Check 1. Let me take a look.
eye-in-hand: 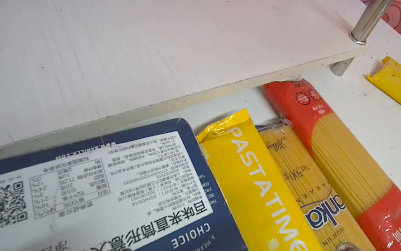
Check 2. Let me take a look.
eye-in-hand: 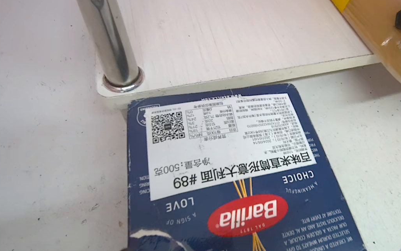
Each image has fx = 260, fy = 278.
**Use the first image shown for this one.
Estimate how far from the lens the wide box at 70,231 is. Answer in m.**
0.162 m

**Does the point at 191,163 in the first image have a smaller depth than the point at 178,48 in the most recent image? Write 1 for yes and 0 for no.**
1

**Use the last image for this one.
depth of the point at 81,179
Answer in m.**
0.259 m

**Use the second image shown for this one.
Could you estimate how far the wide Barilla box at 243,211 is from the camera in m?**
0.162 m

